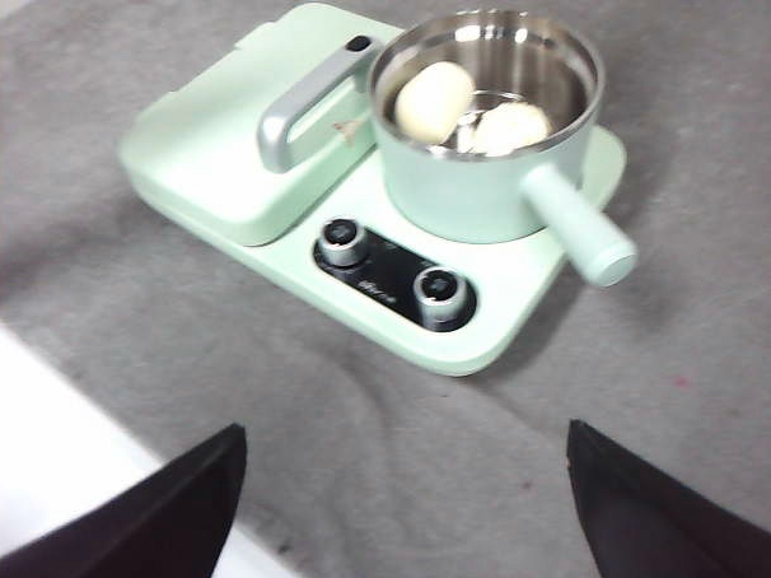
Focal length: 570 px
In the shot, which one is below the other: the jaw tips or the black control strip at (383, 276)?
the jaw tips
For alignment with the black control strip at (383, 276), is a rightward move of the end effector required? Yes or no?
no
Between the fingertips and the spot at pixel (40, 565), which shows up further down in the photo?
the spot at pixel (40, 565)
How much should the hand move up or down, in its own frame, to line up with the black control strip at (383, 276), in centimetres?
down 6 cm
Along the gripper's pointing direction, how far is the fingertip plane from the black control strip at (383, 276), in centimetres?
28 cm
